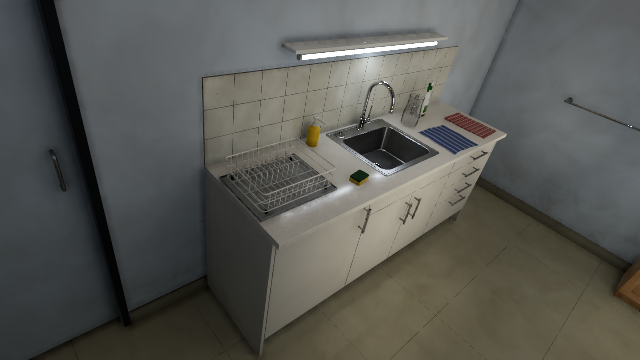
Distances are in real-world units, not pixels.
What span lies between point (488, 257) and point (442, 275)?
519mm

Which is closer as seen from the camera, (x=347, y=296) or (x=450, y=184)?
(x=347, y=296)

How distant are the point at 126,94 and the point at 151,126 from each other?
0.555ft

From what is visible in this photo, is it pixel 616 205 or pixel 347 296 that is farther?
pixel 616 205

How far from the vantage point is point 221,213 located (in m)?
1.790

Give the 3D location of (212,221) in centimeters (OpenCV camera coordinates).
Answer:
(-56.6, 21.8, 191.4)

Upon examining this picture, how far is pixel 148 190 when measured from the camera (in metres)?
1.642

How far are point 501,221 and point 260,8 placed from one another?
2.876m

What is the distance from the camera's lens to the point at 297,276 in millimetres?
1776

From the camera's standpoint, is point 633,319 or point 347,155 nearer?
point 347,155

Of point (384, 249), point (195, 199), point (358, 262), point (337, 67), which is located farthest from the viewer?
point (384, 249)

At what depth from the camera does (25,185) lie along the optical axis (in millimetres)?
1354

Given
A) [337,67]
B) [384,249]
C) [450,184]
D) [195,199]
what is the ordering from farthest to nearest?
1. [450,184]
2. [384,249]
3. [337,67]
4. [195,199]

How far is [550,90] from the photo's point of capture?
307.6cm

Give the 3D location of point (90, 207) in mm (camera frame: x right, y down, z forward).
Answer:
(-992, 119, 1572)

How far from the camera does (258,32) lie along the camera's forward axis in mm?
1586

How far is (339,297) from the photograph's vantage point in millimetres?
2384

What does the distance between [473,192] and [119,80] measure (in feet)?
10.903

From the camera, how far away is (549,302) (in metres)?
2.646

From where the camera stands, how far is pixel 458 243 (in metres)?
3.011

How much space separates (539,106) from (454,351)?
2.231m

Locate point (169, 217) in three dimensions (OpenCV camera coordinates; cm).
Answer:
(-74.8, 18.6, 180.7)

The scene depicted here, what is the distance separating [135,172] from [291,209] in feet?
2.244
